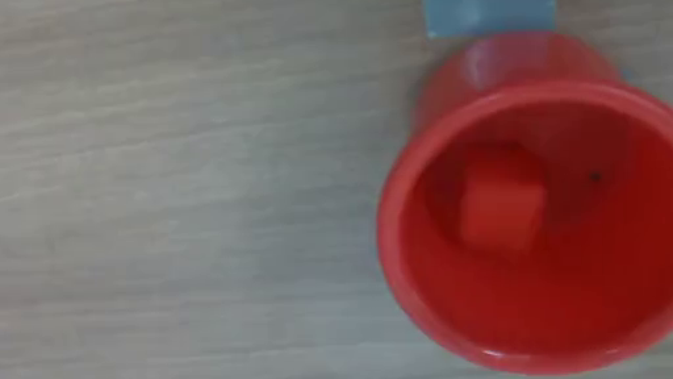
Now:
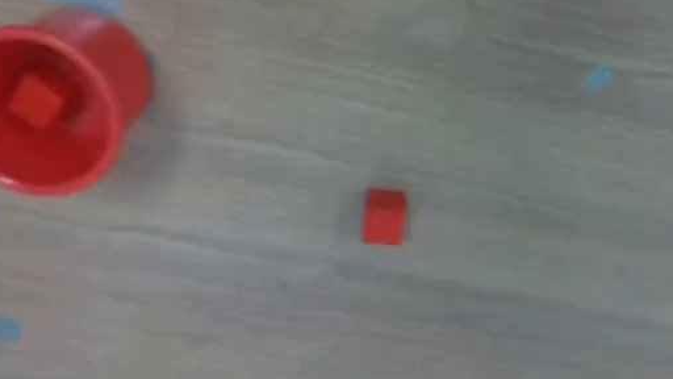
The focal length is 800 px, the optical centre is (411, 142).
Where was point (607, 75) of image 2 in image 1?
out of view
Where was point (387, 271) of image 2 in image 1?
out of view
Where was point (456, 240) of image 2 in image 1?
out of view
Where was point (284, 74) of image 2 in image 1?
out of view
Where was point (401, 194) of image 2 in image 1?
out of view
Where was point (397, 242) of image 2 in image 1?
out of view
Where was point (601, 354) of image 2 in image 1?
out of view
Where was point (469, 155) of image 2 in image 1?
out of view
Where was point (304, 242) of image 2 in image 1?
out of view
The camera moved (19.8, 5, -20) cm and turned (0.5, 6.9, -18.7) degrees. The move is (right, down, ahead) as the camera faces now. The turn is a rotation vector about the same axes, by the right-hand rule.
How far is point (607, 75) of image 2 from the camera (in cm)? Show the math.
Match in image 1: out of view, so can't triangulate
Depth by eye ≈ 47.8 cm
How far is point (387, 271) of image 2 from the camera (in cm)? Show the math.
Match in image 1: out of view, so can't triangulate
Depth by eye ≈ 53.7 cm
